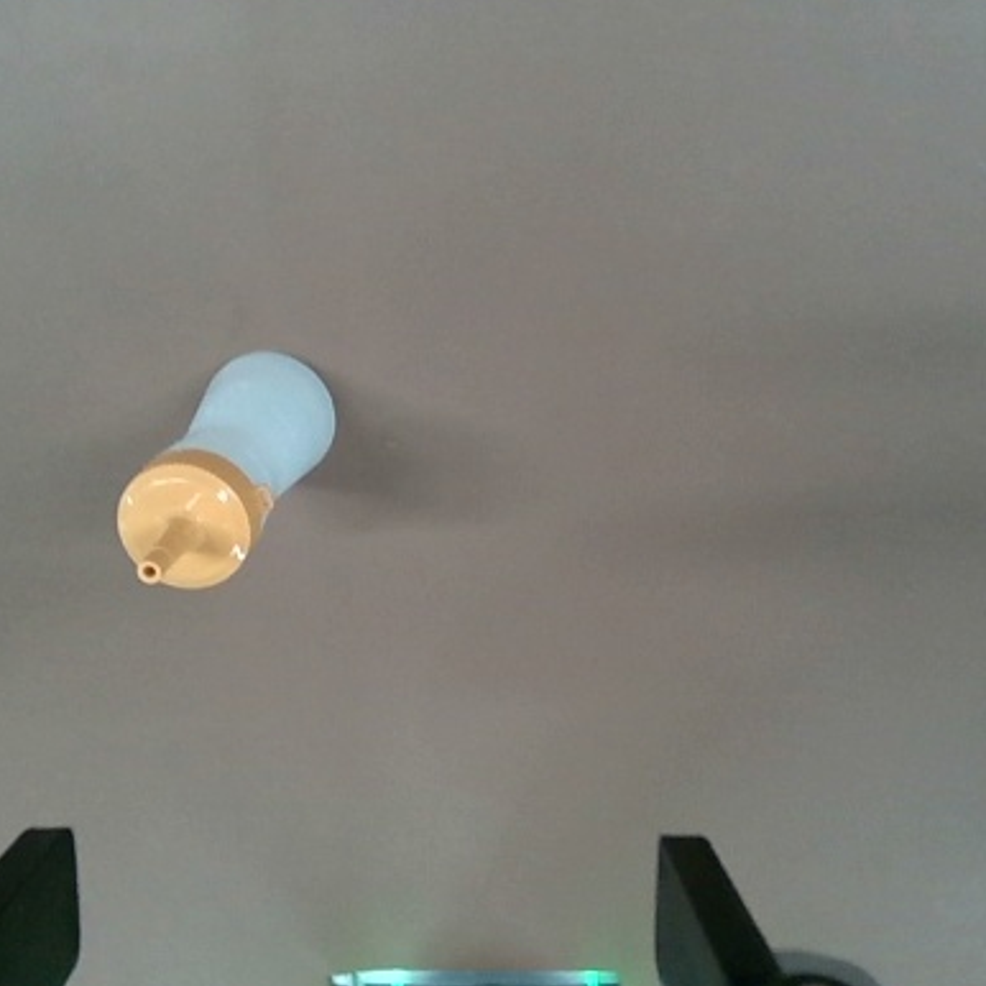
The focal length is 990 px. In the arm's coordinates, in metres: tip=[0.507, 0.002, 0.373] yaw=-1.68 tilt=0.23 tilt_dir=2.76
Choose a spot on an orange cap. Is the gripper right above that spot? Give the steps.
Orange cap: at (192, 512)
Spot straight below the gripper: (455, 371)
Error right in the image ≈ -0.095 m
Error up in the image ≈ -0.018 m
Image right, in the arm's axes = (cos(yaw), sin(yaw)) = (cos(-1.68), sin(-1.68)) = (-0.109, -0.994)
Image up, in the arm's axes = (-sin(yaw), cos(yaw)) = (0.994, -0.109)
Move = error right × image right + error up × image up = -0.095 × (-0.109, -0.994) + (-0.018) × (0.994, -0.109) = (-0.008, 0.096) m
Target = tip + move = (0.507, 0.002) + (-0.008, 0.096) = (0.499, 0.098) m
Distance to move = √((-0.008)² + 0.096²) = 0.096 m
Lined up (within 0.02 m)? 0.096 ≥ 0.02, so no
